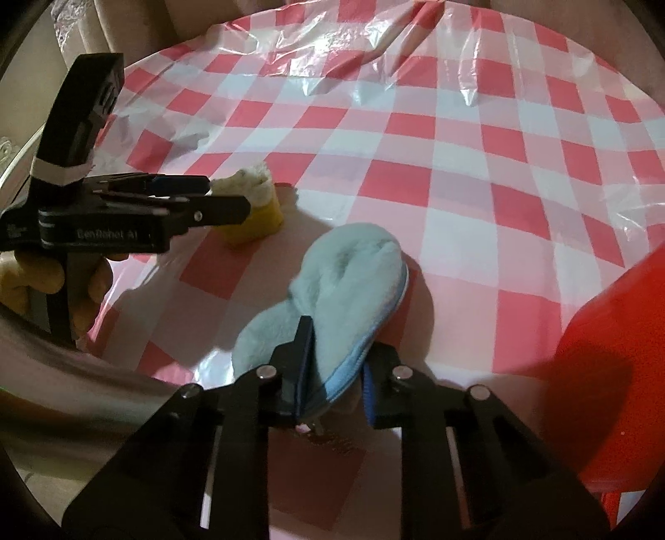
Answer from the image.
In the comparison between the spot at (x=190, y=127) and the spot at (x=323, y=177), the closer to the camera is the spot at (x=323, y=177).
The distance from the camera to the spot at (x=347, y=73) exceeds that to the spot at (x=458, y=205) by 0.11 m.
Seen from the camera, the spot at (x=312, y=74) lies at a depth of 0.30 m.
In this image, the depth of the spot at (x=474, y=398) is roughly 0.06 m.
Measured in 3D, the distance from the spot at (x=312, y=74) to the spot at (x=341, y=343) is 0.36 m.
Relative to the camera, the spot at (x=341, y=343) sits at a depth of 0.09 m.
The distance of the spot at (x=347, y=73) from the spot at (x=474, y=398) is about 0.38 m.
